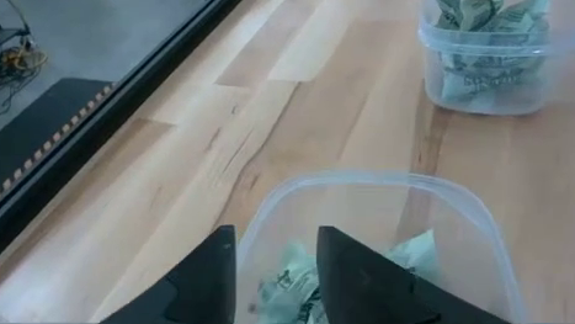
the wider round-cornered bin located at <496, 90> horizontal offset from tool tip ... 13 cm to the right.
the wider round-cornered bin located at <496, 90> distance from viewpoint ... 22 cm.
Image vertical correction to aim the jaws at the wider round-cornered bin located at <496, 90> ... Up.
